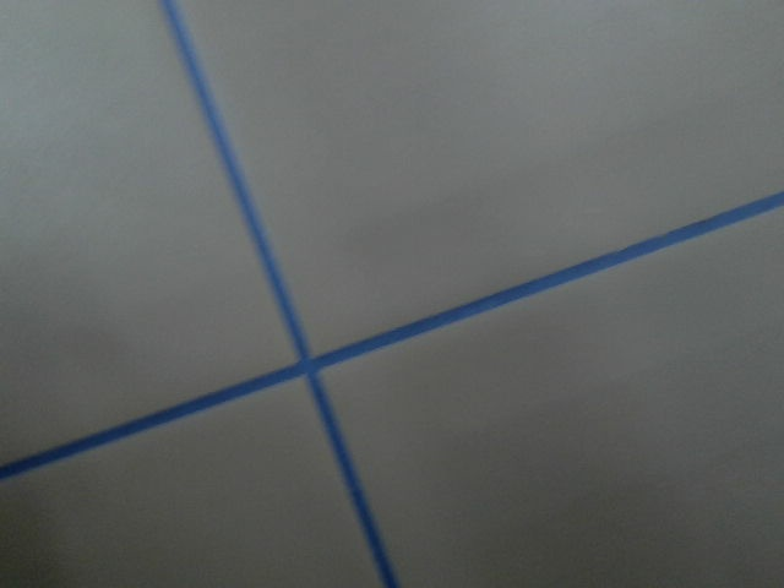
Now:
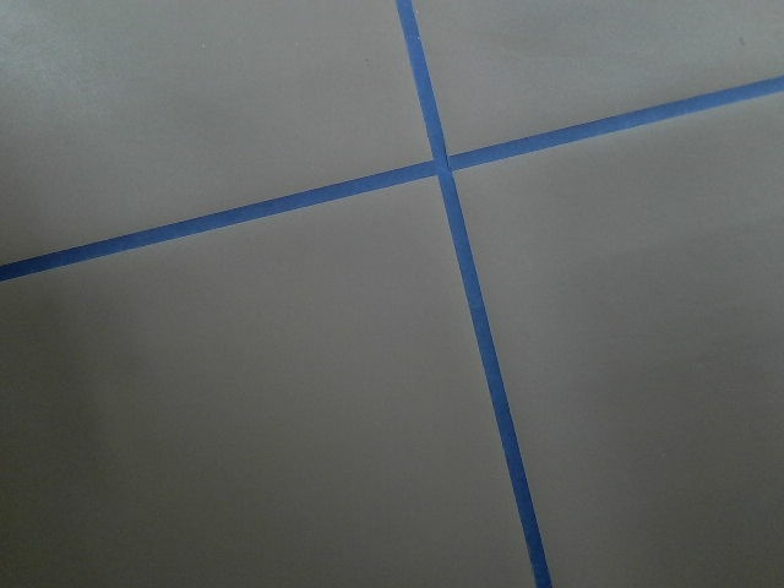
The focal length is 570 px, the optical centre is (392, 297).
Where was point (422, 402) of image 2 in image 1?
out of view
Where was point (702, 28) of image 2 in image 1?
[482, 246]
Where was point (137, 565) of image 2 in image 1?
out of view
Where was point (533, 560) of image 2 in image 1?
out of view
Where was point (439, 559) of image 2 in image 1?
out of view
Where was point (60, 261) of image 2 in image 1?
out of view
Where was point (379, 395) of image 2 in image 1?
out of view
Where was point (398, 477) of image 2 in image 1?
out of view
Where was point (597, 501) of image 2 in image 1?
out of view
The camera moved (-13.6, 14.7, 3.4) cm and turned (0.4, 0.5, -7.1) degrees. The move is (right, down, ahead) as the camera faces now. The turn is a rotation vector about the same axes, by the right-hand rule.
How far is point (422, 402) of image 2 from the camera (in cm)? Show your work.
Match in image 1: out of view, so can't triangulate
Estimated depth ≈ 36.5 cm
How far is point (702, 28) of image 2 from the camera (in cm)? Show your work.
Match in image 1: (482, 246)
Lens distortion: small
Without the rotation = (482, 246) rotated by (-0.4, -0.5, 7.1) degrees = (482, 261)
Disparity in y = 261 − 28 = 233 px
Pixels from centre = 261 − 297 = -36 px
Depth = (focal length × move down − pixels from centre × move ahead) / disparity = (570 × 14.7 − (-36) × 3.4) / 233 = (8379 − (-122.4)) / 233 = 8501.4 / 233 = 36.5 cm
